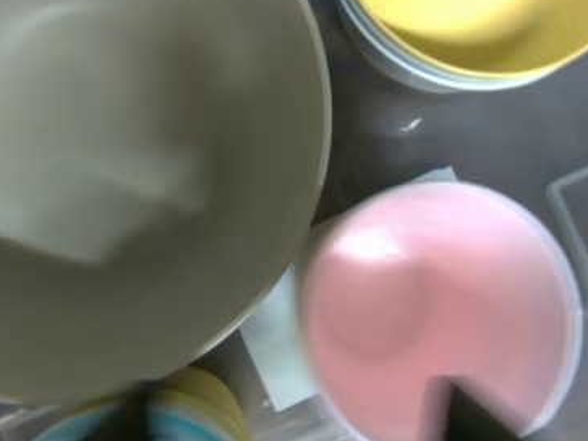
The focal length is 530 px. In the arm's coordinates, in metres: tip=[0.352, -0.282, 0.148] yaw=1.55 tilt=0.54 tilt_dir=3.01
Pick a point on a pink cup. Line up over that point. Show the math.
Pink cup: at (441, 297)
Going straight down, the gripper lands at: (261, 318)
Error right in the image ≈ 0.083 m
Error up in the image ≈ 0.010 m
Image right, in the arm's axes = (cos(yaw), sin(yaw)) = (cos(1.55), sin(1.55)) = (0.021, 1.000)
Image up, in the arm's axes = (-sin(yaw), cos(yaw)) = (-1.000, 0.021)
Move = error right × image right + error up × image up = 0.083 × (0.021, 1.000) + 0.010 × (-1.000, 0.021) = (-0.008, 0.083) m
Target = tip + move = (0.352, -0.282) + (-0.008, 0.083) = (0.344, -0.199) m
Distance to move = √((-0.008)² + 0.083²) = 0.083 m
Lined up to begin with (within 0.02 m)? 0.083 ≥ 0.02, so no
